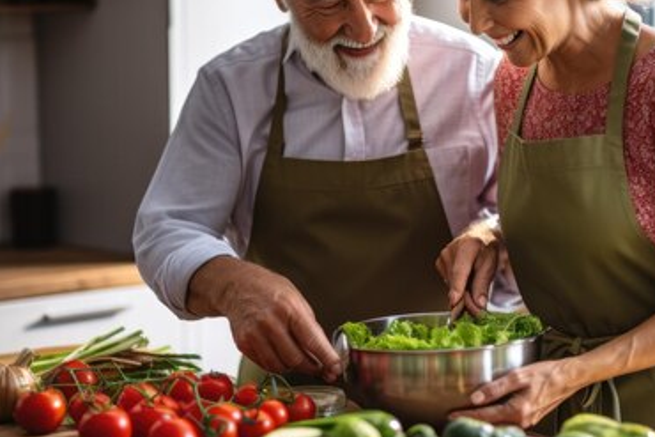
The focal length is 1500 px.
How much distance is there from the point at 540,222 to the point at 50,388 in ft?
2.87

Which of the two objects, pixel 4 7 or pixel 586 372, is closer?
pixel 586 372

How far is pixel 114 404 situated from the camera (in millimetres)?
2453

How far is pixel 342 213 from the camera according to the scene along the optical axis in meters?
2.86

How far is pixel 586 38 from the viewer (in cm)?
254

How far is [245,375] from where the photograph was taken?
295 cm

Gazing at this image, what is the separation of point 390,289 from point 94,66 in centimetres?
208

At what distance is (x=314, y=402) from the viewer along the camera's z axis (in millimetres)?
2406

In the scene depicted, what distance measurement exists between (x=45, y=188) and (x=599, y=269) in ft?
9.17

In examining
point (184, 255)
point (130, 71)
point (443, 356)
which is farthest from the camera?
point (130, 71)

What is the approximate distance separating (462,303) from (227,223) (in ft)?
1.93

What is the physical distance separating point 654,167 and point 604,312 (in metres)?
0.26

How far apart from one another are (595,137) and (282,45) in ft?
2.42

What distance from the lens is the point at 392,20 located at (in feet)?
8.96

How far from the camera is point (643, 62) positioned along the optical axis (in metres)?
2.48

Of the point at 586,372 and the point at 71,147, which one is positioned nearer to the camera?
the point at 586,372

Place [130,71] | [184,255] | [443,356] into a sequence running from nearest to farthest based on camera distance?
1. [443,356]
2. [184,255]
3. [130,71]

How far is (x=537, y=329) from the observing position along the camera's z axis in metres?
2.40

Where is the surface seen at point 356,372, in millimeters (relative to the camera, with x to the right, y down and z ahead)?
(45, 236, 2299)

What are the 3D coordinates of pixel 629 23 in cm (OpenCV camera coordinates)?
(52, -33, 254)

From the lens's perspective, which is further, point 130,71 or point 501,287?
point 130,71

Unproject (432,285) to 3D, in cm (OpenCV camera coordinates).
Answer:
(20, 13, 288)

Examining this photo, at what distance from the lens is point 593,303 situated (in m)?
2.53
